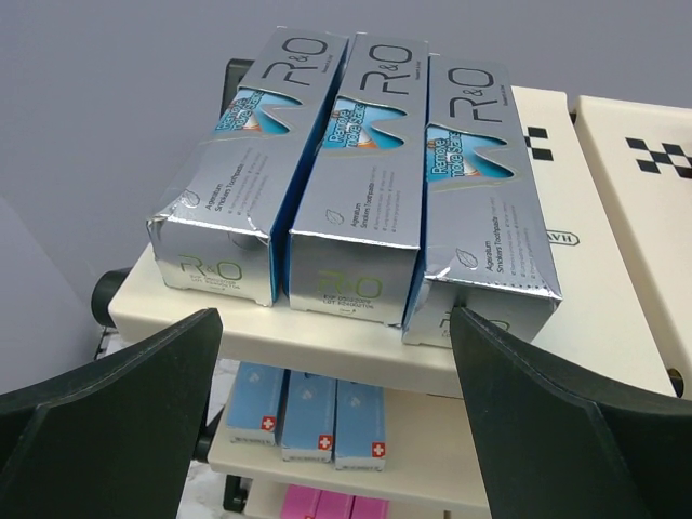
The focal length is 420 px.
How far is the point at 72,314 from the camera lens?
0.613 meters

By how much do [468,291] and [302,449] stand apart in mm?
216

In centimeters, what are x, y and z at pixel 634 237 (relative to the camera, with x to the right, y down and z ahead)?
(15.0, -1.4, 22.1)

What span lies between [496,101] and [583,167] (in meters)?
0.077

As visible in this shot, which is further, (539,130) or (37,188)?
(37,188)

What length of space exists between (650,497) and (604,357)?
134 mm

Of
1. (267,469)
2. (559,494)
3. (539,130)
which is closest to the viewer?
(559,494)

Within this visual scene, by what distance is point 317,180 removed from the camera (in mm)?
170

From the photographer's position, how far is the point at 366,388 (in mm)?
335

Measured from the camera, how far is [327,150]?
18.6 centimetres

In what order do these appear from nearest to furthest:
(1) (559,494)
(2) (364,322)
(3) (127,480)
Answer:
(1) (559,494)
(3) (127,480)
(2) (364,322)

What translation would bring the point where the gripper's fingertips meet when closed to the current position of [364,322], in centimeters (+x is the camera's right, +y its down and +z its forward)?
(1.3, 0.5, 2.3)

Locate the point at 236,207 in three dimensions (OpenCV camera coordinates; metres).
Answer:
(-0.041, -0.021, 0.155)

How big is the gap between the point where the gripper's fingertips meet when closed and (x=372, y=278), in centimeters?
2.2

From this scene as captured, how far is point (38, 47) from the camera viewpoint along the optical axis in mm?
362

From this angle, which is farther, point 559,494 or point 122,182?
point 122,182

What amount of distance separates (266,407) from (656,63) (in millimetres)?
497

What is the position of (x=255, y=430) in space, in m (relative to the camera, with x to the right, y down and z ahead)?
(-0.068, 0.122, 0.310)

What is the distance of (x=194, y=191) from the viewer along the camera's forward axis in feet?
0.525

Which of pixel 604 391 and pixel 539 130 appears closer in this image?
pixel 604 391

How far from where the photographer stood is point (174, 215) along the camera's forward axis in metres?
0.151

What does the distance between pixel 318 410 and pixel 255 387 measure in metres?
0.052

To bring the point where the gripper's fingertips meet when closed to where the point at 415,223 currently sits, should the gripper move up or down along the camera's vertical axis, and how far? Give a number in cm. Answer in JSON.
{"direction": "up", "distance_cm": 3.4}

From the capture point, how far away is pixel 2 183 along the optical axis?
468 mm

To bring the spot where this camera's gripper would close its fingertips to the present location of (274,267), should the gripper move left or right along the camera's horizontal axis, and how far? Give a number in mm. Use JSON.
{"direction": "left", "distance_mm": 22}

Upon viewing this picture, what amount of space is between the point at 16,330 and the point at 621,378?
60.1 cm

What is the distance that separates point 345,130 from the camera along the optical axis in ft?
0.654
